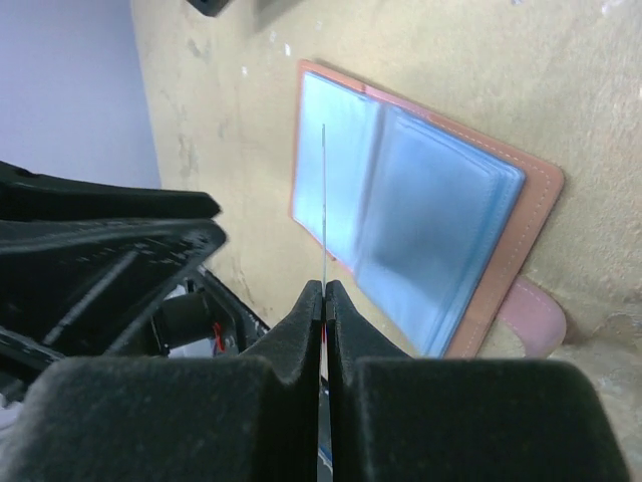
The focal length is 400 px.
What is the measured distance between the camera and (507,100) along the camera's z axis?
0.134 meters

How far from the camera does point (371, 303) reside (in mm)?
226

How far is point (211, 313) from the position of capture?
0.489 meters

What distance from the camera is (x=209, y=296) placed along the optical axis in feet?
1.620

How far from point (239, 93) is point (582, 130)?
266mm

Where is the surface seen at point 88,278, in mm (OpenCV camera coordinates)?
(-96, 13, 157)

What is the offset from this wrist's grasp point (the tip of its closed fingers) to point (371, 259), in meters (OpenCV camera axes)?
(0.025, -0.009, 0.064)

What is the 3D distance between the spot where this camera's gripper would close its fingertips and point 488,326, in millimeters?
70

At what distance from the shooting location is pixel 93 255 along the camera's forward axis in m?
0.154

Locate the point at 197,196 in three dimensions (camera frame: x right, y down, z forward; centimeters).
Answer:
(-6.1, -2.4, 18.5)

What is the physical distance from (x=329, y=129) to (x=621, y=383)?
17.0 centimetres

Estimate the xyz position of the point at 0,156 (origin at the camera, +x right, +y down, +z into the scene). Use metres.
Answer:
(-0.486, -0.134, 0.578)

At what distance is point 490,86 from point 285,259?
8.22 inches

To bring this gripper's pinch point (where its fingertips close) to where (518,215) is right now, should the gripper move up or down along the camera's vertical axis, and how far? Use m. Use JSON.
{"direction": "up", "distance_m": 0.027}

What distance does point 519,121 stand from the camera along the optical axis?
132 mm

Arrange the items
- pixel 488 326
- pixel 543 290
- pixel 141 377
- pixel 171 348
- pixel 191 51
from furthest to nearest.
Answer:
pixel 171 348, pixel 191 51, pixel 488 326, pixel 543 290, pixel 141 377

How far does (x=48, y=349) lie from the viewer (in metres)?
0.154

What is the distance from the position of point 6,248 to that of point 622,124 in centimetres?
19.8

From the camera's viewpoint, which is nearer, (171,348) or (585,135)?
(585,135)

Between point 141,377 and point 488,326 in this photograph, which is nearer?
point 141,377

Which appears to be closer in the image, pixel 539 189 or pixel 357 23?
pixel 539 189

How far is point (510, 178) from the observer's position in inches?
5.19

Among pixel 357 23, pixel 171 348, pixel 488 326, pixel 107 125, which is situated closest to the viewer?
pixel 488 326

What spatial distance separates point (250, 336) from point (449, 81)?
34.1 centimetres

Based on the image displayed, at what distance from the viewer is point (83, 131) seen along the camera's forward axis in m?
0.627

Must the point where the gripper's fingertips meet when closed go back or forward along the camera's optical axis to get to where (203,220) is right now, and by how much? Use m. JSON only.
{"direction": "forward", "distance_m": 0.020}

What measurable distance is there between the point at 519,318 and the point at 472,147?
6.7cm
